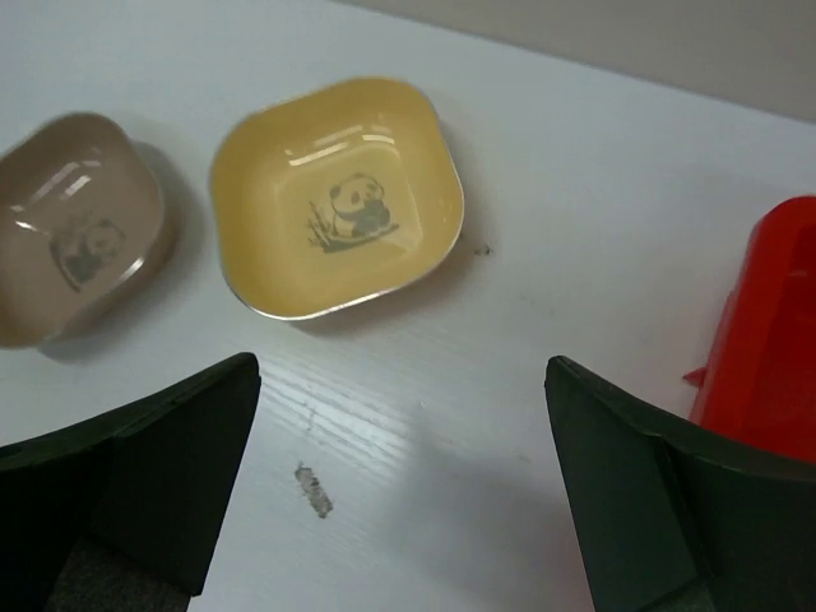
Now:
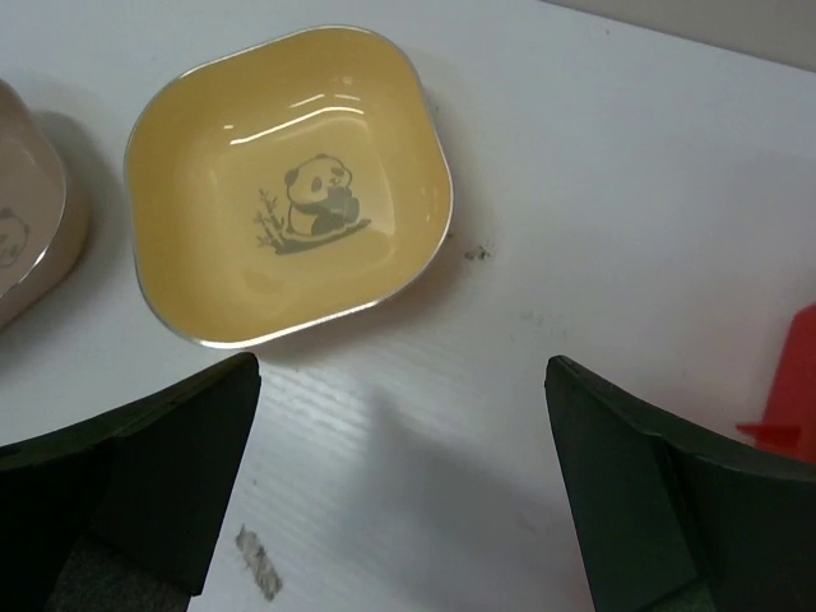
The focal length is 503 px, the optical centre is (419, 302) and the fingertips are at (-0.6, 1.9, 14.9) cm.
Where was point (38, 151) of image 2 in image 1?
[136, 172]
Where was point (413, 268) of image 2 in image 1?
[432, 261]
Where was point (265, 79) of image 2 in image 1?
[317, 116]
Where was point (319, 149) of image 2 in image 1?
[357, 170]
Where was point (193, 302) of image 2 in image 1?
[262, 286]
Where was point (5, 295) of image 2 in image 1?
[111, 288]
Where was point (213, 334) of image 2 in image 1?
[278, 311]
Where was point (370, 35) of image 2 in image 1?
[400, 82]
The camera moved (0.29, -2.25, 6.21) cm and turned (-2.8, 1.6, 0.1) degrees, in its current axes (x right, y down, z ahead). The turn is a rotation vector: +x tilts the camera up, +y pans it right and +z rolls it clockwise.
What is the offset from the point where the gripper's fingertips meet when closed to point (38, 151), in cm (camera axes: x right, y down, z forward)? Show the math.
In image 1: (136, 172)
Lens distortion: small
Corrected for the turn = (136, 172) rotated by (2.8, -1.6, -0.1) degrees = (113, 144)
Disparity in x = 113 − 38 = 75 px
Pixels from centre = 113 − 419 = -306 px
Depth = (focal length × move right − pixels from centre × move ahead) / disparity = (503 × 0.29 − (-306) × 6.21) / 75 = (145.87 − (-1900.26)) / 75 = 2046.13 / 75 = 27.3 cm
Right of the camera ≈ -21.0 cm
Down from the camera ≈ -8.4 cm
From the fingertips = (right, down, depth) − fingertips = (-21.0, -8.4, 27.3) − (-0.6, 1.9, 14.9) = (-20.4, -10.3, 12.4) cm
If I closed now, would that point be between the fingertips? no
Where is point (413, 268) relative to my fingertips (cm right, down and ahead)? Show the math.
In image 1: (432, 261)
Lens distortion: small
Corrected for the turn = (432, 261) rotated by (2.8, -1.6, -0.1) degrees = (418, 236)
Disparity in y = 236 − 268 = -32 px
Pixels from centre = 236 − 302 = -66 px
Depth = (focal length × move down − pixels from centre × move ahead) / disparity = (503 × (-2.25) − (-66) × 6.21) / (-32) = (-1131.75 − (-409.86)) / (-32) = -721.89 / (-32) = 22.6 cm
Right of the camera = (x − centre x) × depth / focal length = (413 − 419) × 22.6 / 503 = -0.3 cm
Down from the camera = (y − centre y) × depth / focal length = (268 − 302) × 22.6 / 503 = -1.5 cm
From the fingertips = (right, down, depth) − fingertips = (-0.3, -1.5, 22.6) − (-0.6, 1.9, 14.9) = (0.3, -3.4, 7.7) cm
If I closed now, would that point be between the fingertips? no
